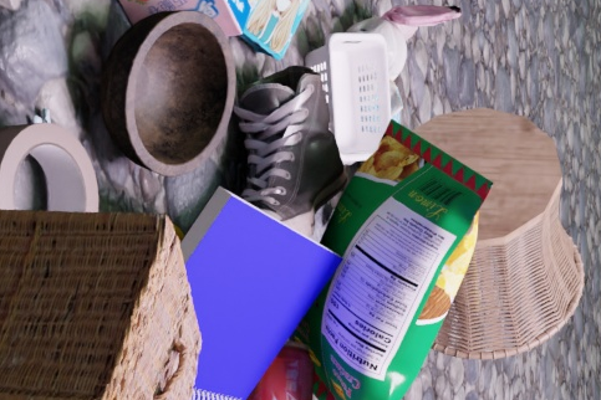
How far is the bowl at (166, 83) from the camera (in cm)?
84.7
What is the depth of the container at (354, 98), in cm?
118.0
